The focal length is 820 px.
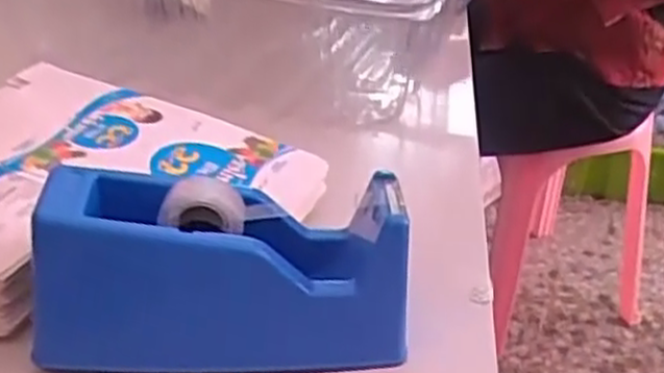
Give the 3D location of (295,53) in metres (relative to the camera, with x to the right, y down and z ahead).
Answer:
(-0.049, -0.181, 1.113)

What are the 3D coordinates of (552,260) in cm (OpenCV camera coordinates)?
(46.7, 15.7, 170.8)

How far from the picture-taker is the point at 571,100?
1.149m

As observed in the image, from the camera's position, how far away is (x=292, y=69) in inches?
45.24

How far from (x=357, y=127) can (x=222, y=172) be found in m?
0.180

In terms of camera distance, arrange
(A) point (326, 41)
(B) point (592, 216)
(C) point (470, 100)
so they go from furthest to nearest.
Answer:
1. (B) point (592, 216)
2. (A) point (326, 41)
3. (C) point (470, 100)

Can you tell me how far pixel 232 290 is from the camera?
0.436m

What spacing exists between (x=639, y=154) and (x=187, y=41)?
76.0 cm

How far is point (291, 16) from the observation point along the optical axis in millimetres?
1045

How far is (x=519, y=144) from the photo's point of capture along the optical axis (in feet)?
4.141

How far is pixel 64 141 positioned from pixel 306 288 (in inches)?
9.23

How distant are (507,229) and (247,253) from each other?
41.82 inches

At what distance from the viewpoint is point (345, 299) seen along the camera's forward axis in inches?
17.44

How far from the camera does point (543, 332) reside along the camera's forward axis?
58.53 inches

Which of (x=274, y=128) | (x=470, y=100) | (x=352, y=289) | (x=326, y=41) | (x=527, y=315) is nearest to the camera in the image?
(x=352, y=289)

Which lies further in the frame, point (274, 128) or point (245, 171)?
point (274, 128)

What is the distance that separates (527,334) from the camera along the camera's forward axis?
1.479m

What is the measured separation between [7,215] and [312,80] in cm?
71.5

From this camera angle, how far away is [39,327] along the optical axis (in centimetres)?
43.3

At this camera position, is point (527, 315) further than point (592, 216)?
No

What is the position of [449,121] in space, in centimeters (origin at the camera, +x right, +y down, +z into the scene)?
(13.0, -7.2, 90.0)

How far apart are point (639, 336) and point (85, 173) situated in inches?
50.86

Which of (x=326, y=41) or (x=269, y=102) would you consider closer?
(x=326, y=41)
